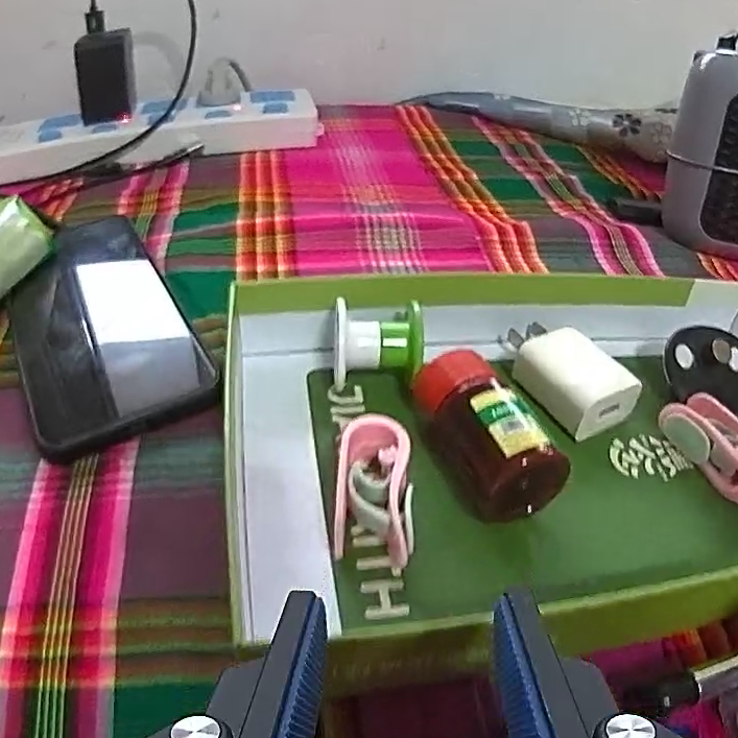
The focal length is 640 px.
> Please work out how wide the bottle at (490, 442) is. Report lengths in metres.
0.033 m
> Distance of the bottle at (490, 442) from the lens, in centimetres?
19.1 cm
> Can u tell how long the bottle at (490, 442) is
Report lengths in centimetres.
6.1 cm
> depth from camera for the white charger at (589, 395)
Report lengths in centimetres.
22.4 cm
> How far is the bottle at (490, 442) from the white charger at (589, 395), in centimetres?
5.6 cm
